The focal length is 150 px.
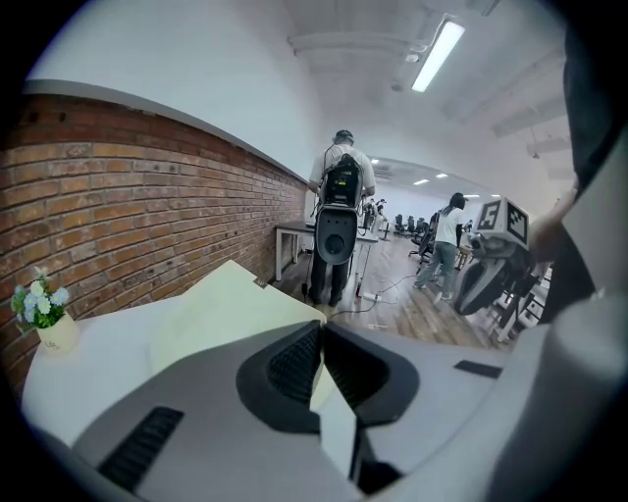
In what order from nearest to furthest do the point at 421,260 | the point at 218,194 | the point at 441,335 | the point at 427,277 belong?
the point at 218,194 < the point at 441,335 < the point at 427,277 < the point at 421,260

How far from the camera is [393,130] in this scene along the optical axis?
2227 mm

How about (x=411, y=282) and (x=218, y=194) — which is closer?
(x=218, y=194)

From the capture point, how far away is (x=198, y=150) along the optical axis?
609 mm

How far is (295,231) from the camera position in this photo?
1.74 m

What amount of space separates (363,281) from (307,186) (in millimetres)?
2191

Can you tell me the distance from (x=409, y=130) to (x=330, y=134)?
1.59 m

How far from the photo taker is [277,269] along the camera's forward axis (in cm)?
195.8

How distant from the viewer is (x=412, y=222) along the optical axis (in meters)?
4.75

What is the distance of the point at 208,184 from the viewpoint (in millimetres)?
753

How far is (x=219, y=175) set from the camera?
0.82 meters

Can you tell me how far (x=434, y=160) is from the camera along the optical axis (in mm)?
2264

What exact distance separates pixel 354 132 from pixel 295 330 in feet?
11.08

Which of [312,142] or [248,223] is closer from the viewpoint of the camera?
[248,223]

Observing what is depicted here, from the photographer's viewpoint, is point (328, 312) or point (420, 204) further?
point (420, 204)

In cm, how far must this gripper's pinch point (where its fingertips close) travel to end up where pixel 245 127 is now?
117.6

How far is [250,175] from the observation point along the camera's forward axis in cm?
114.3

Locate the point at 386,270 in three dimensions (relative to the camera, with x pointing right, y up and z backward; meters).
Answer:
(1.375, -0.404, -2.799)

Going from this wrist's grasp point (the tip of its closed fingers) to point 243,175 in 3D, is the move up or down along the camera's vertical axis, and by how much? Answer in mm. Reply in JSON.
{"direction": "up", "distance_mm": 656}

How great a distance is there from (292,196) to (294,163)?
0.60 metres

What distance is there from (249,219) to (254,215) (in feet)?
0.29

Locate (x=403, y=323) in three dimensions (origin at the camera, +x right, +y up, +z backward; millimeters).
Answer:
(944, -802, -1394)

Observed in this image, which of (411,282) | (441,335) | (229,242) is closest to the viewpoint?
(229,242)

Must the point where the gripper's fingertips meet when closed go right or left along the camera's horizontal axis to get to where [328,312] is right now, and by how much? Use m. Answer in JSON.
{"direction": "right", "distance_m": 0.108}

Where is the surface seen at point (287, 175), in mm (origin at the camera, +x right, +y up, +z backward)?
(-416, 1017, -1886)

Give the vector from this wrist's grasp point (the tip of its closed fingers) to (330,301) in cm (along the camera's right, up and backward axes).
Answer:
(13.9, -53.9, -153.2)

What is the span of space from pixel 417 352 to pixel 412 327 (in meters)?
1.77
